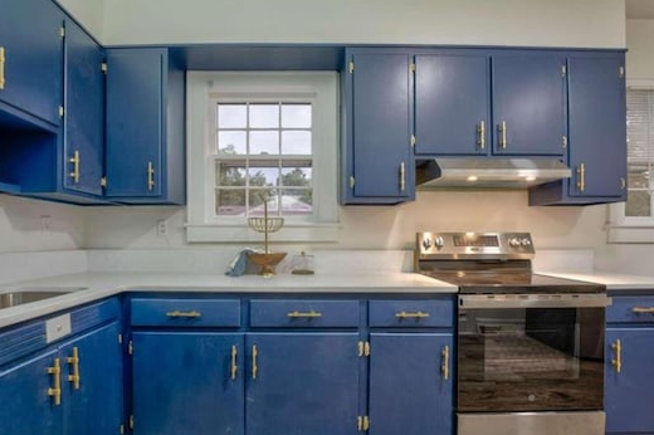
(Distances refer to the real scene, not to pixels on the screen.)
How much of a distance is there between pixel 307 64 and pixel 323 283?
150cm

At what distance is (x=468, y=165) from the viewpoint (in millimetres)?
2247

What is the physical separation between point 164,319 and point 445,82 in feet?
7.04

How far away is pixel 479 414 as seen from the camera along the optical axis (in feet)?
6.46

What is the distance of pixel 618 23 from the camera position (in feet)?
8.42

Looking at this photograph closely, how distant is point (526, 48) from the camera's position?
2.38 metres

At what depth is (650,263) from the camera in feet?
9.26

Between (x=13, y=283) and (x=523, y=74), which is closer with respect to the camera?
(x=13, y=283)

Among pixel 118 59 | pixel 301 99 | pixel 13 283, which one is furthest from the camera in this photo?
pixel 301 99

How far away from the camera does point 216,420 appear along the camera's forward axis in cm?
196

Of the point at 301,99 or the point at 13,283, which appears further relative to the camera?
the point at 301,99

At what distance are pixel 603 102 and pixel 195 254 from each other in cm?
285

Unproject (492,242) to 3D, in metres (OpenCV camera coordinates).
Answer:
(1.13, 0.17, 2.57)

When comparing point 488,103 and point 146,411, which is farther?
point 488,103

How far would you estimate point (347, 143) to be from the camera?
92.3 inches

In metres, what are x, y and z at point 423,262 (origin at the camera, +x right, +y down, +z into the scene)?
(0.65, 0.30, 2.54)

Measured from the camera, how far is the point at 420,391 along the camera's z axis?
6.50ft

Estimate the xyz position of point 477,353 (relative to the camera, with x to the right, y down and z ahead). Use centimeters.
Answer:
(79, 72, 198)

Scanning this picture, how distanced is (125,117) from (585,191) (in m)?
2.91

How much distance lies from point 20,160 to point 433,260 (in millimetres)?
2424

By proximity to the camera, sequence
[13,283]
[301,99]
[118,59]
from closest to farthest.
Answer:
[13,283]
[118,59]
[301,99]

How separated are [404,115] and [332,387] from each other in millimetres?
1642

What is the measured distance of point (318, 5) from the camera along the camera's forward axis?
252cm
